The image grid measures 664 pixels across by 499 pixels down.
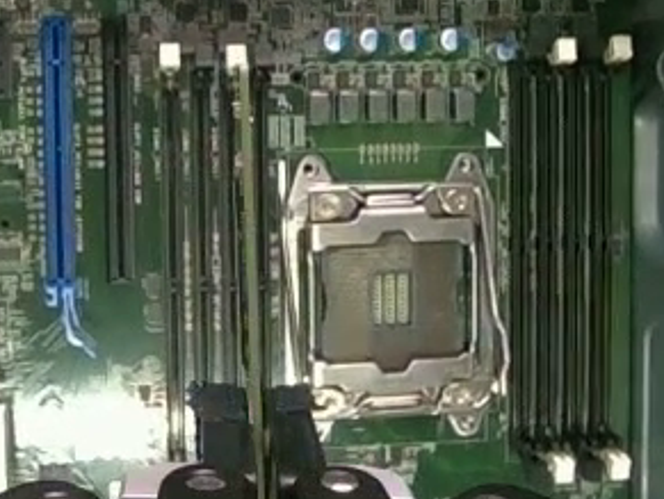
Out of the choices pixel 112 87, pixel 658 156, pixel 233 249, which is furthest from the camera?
pixel 658 156

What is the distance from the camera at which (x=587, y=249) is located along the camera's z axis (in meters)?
0.343

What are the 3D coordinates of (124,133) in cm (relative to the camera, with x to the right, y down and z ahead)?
(-7.1, -4.0, 30.0)

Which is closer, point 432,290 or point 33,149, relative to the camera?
point 33,149

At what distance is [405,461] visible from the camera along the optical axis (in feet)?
1.126

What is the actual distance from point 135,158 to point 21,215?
0.145 feet

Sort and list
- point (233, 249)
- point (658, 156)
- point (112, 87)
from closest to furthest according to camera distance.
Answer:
1. point (112, 87)
2. point (233, 249)
3. point (658, 156)

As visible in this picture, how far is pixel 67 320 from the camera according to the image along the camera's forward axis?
297 mm

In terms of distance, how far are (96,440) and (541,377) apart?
0.162 meters

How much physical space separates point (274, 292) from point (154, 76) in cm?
8.8

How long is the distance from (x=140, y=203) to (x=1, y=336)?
6.7 cm

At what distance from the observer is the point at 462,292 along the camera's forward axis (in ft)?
1.103

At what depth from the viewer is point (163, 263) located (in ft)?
1.030

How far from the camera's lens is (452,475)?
34.8 centimetres

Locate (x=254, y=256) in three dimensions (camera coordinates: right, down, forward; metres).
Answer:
(-0.028, 0.002, 0.322)

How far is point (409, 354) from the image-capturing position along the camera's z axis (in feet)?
1.099

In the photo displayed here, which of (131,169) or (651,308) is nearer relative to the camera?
(131,169)

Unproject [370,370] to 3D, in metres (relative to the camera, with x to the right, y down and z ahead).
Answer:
(0.013, 0.042, 0.332)

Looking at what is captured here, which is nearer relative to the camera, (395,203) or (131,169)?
(131,169)

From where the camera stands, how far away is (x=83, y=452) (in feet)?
1.047

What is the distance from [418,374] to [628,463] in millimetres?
80

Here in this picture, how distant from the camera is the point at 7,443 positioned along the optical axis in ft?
1.014
